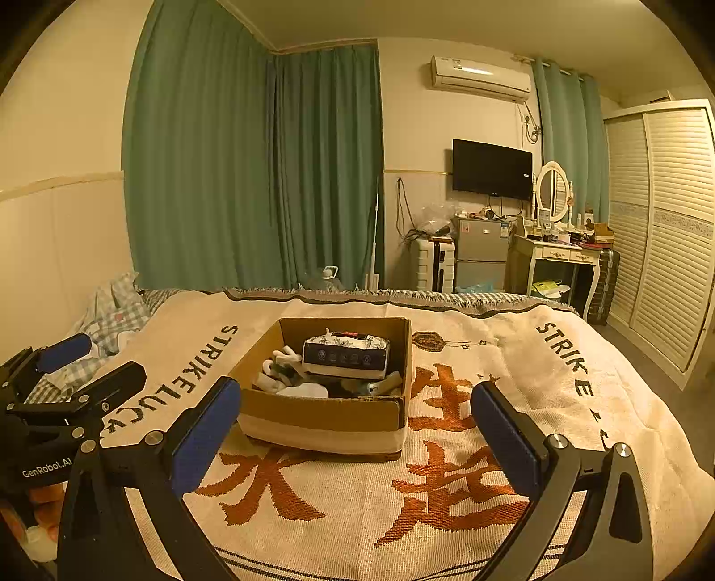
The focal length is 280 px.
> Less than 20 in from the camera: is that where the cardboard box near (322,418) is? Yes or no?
Yes.
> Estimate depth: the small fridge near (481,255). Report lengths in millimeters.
1765 mm.
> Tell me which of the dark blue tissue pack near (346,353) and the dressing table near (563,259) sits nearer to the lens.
The dark blue tissue pack.
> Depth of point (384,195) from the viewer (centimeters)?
208.8 cm.
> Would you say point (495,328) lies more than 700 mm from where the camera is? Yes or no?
No.
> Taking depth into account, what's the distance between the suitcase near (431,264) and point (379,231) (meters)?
0.598 m.
